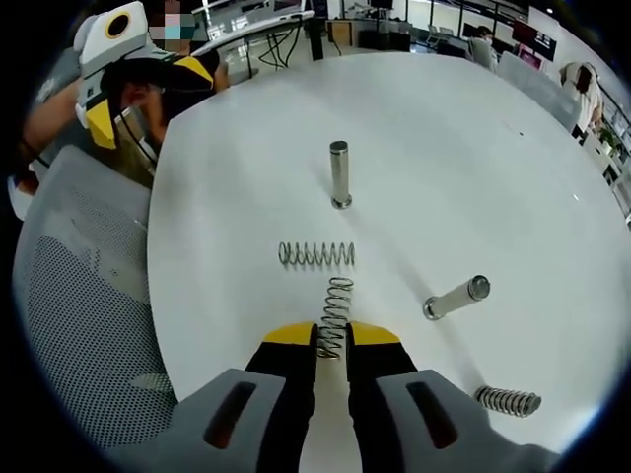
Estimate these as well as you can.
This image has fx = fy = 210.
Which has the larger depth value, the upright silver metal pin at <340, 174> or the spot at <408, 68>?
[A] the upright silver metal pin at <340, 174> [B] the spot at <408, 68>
B
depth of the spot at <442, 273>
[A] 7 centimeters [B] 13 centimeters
B
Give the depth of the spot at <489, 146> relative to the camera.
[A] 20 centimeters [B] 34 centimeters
A
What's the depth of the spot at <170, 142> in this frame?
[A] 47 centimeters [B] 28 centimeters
B
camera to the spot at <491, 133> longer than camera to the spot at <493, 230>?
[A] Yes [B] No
A
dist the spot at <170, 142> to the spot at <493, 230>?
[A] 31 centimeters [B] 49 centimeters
B
